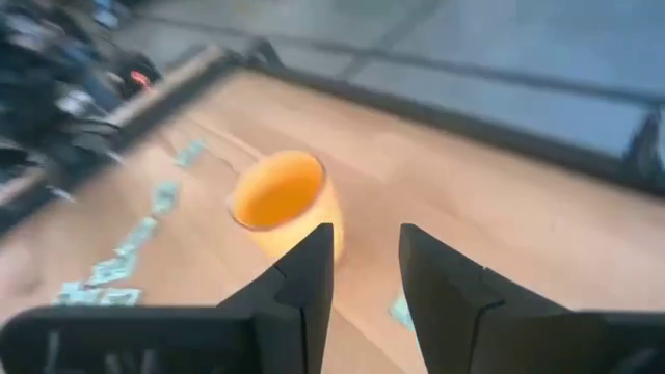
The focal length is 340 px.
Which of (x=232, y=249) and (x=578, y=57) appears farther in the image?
(x=578, y=57)

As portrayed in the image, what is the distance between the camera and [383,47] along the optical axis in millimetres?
2414

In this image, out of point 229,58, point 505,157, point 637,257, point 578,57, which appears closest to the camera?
point 637,257

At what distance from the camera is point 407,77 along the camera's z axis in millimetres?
2115

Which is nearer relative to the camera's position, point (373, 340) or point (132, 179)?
point (373, 340)

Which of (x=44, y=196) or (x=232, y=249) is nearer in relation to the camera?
(x=232, y=249)

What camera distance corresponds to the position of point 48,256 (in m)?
0.490

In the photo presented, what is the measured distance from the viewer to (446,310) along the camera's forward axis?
6.8 centimetres

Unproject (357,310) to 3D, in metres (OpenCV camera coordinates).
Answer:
(0.021, 0.109, 0.300)

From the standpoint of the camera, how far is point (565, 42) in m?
1.874

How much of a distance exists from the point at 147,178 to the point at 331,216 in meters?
0.406

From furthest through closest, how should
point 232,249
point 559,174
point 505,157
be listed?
point 232,249 → point 505,157 → point 559,174

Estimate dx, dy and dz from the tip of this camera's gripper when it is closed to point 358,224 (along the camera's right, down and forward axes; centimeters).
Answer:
(1.6, 2.2, 25.4)

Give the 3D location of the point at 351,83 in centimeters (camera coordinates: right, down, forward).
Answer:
(2.8, -16.4, 53.6)

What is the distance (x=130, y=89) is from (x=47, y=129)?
207.2 centimetres

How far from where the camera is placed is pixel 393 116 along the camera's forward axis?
0.469m

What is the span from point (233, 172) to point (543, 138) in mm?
393

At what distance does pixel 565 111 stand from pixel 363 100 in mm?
1458

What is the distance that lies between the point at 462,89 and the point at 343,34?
129.4 centimetres

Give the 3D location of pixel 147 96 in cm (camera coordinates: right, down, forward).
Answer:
(-41.5, -20.3, 74.8)

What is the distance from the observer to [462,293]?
63mm

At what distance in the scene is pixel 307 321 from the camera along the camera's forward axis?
63 mm

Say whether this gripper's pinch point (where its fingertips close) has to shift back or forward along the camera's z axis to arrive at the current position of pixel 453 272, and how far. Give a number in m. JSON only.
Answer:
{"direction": "back", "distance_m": 0.039}

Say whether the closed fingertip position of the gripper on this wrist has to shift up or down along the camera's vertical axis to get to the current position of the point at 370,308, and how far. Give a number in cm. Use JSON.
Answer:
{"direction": "down", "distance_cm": 8.8}

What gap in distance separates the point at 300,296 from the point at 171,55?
403.5 centimetres

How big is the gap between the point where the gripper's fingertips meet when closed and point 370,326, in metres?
0.205

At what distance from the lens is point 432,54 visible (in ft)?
7.125
